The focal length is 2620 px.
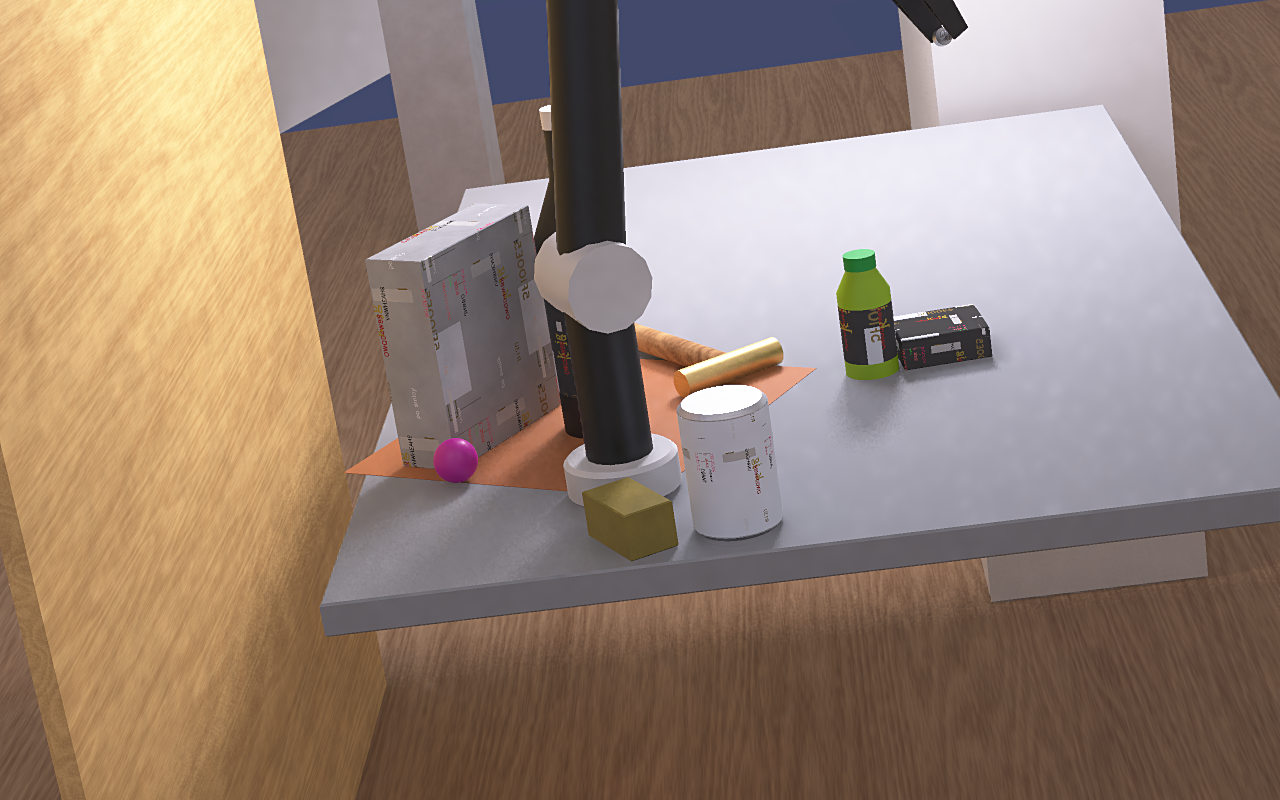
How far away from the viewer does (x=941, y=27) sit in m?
2.279

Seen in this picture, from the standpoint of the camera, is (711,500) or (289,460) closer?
(711,500)

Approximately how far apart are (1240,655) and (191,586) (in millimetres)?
1390

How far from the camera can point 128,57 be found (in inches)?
102.79

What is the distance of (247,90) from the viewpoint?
124.27 inches

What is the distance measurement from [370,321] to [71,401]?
293.3 cm

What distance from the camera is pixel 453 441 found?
2315 millimetres

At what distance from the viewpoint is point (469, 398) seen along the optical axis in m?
2.364

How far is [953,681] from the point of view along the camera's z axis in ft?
10.941

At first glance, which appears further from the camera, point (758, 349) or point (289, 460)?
point (289, 460)

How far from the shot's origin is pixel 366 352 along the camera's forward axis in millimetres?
5008

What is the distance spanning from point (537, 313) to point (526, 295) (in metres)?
0.025

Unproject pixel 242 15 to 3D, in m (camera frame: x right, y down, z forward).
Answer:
(-0.483, -0.467, 3.182)

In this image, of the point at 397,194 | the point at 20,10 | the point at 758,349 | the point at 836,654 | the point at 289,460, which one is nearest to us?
the point at 20,10

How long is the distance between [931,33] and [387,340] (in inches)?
21.73

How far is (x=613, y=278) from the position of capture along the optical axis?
2.153m

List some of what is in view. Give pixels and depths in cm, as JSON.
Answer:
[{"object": "block", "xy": [630, 518], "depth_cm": 209.3}, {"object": "can", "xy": [730, 462], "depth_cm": 208.6}]

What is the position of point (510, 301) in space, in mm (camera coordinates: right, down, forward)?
(-119, -90, 2407)
